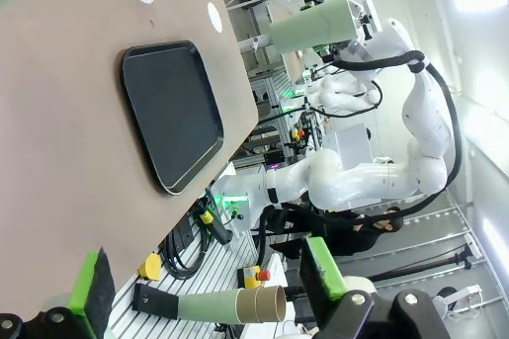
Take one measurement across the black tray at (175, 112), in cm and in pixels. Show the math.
Actual span: about 26.0 cm
Edge pixels: (153, 46), (196, 175)
Span in pixels = sqrt((196 - 153)^2 + (175 - 46)^2) = 136 px
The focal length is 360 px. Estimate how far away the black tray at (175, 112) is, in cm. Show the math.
Depth = focal length * actual span / span in pixels = 360 * 26.0 / 136 = 68.8 cm
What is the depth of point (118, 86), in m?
0.540
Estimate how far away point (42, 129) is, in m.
0.383
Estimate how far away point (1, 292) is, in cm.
27.7
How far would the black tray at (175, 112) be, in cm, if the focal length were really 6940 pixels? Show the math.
Depth = focal length * actual span / span in pixels = 6940 * 26.0 / 136 = 1326.8 cm
